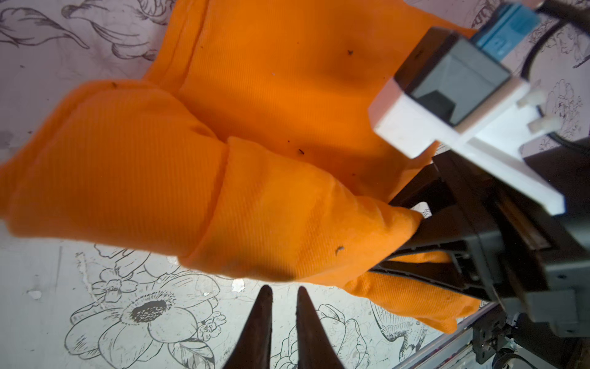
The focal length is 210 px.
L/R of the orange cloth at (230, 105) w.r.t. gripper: Left.
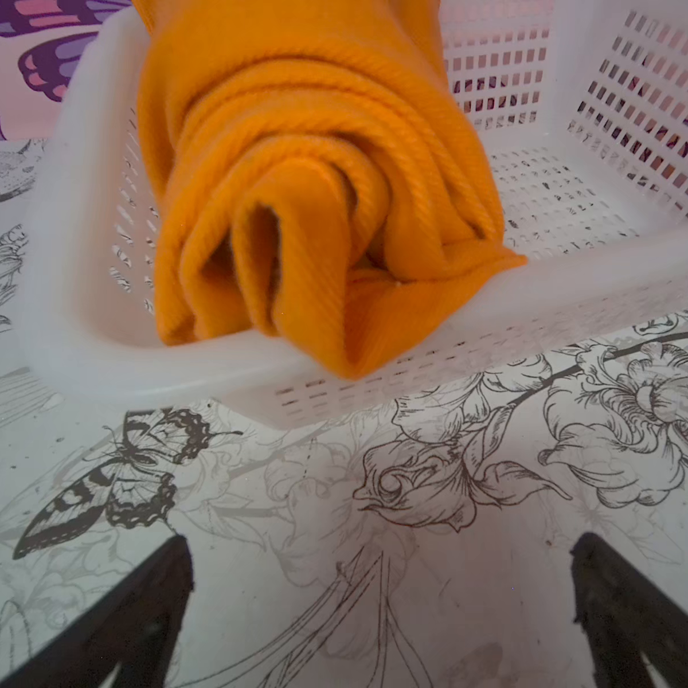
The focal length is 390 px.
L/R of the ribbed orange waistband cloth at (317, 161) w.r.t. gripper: Left.
